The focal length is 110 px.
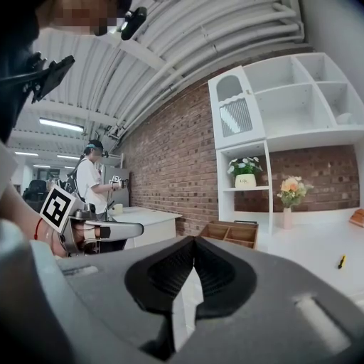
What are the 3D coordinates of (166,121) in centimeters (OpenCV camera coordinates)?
(-25.4, -93.3, 154.4)

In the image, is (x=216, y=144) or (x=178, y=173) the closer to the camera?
(x=216, y=144)

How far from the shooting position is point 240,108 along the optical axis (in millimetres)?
520

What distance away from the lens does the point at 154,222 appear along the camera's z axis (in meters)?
0.954

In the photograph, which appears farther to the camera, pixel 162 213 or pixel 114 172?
pixel 114 172

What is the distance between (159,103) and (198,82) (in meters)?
0.803

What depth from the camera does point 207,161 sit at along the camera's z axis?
3.398 feet

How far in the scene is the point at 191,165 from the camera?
116.4 cm

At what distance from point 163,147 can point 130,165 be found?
1194 mm

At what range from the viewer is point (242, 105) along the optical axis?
1.659 ft

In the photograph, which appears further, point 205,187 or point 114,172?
point 114,172

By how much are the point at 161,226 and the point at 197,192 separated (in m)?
0.500

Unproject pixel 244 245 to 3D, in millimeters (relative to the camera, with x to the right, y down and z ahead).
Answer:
(176, 188, 252)

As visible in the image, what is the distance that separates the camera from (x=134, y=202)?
81.94 inches

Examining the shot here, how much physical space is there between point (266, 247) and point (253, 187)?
11.56 inches

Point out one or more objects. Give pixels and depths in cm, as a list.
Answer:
- box (234, 231): 32.9 cm

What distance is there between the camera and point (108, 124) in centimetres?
242.4

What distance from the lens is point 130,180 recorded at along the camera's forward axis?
229.1 centimetres
